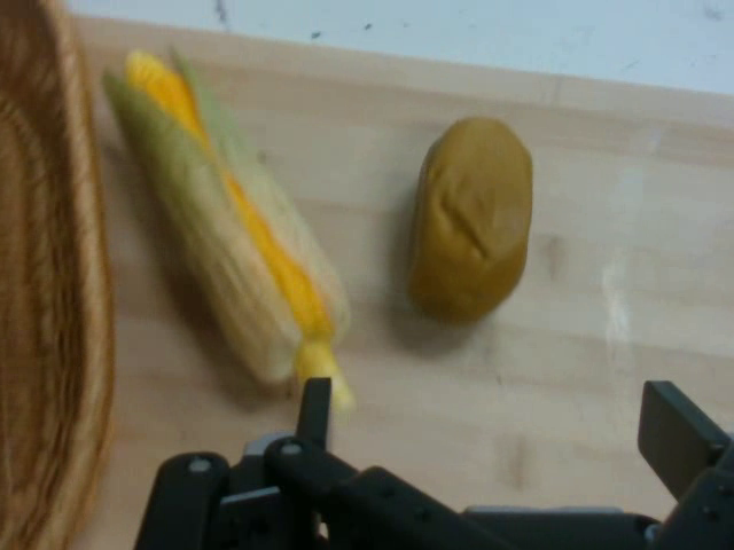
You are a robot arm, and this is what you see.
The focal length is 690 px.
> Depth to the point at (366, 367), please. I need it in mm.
It's 329 millimeters away.
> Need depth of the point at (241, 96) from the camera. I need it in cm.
Around 38.0 centimeters.
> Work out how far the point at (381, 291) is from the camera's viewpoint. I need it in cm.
Estimated at 34.1 centimeters.
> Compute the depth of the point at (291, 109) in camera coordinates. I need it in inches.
About 14.8 inches from the camera.
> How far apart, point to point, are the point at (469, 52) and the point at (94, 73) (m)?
They're about 0.206 meters apart.
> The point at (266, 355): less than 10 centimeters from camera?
No.
